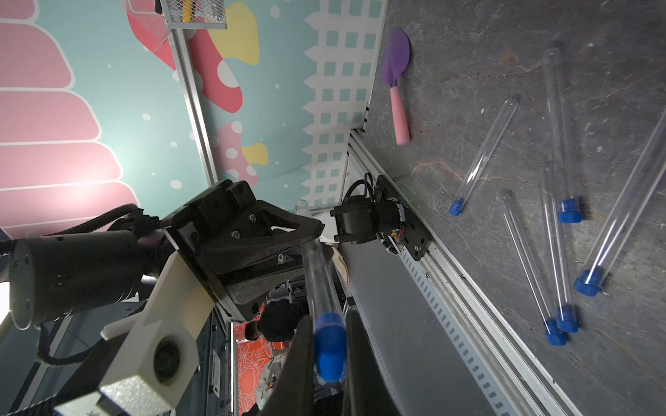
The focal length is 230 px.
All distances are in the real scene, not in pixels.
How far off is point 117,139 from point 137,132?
4.7cm

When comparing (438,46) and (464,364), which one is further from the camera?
(464,364)

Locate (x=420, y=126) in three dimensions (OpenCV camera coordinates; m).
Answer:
(0.170, -0.128, 0.425)

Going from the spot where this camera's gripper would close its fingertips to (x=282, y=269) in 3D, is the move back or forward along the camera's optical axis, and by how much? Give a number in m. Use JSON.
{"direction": "forward", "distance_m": 0.078}

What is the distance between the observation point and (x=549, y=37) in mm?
234

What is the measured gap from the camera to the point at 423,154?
16.79 inches

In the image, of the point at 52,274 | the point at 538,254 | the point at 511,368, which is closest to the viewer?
the point at 52,274

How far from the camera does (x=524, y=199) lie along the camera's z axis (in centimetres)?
27.2

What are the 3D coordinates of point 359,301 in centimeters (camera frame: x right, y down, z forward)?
(11.2, 32.5, 81.4)

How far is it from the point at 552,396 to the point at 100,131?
89.8 centimetres

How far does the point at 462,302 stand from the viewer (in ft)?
1.250

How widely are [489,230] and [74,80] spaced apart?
792 millimetres

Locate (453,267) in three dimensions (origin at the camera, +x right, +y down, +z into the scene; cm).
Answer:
(21.0, 10.2, 38.9)

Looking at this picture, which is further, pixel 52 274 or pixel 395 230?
pixel 395 230

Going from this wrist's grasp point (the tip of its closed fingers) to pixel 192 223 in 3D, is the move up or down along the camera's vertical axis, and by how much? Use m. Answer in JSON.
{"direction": "up", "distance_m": 0.036}

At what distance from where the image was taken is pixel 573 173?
0.228 m

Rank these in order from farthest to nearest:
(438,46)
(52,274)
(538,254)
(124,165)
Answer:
(124,165) → (438,46) → (538,254) → (52,274)

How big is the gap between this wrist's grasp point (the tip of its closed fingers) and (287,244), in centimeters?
7.6

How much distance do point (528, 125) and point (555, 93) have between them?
3.4 centimetres

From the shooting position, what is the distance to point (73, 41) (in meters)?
0.435

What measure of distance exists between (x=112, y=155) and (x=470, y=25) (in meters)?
0.769

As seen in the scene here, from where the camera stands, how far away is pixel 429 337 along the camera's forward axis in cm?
46.9

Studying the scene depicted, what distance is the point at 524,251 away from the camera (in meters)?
0.279

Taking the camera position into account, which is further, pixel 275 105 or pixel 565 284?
pixel 275 105

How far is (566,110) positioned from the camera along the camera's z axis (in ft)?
0.747

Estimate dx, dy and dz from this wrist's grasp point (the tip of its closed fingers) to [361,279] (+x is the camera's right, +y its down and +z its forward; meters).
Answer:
(0.112, 0.190, 0.678)

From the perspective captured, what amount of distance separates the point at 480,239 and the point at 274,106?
53.4cm
